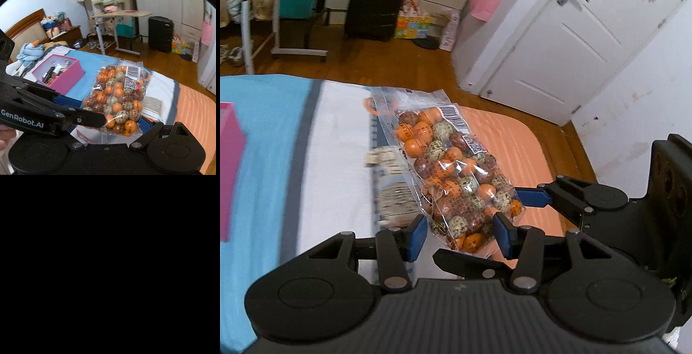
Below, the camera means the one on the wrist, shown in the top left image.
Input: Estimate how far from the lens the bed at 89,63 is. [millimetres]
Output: 606 millimetres
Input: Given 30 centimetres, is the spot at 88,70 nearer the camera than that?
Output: no
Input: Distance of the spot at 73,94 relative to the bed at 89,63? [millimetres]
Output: 241 millimetres
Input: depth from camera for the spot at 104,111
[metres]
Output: 0.13 metres
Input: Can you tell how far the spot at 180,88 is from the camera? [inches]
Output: 14 inches
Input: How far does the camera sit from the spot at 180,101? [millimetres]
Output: 325 millimetres
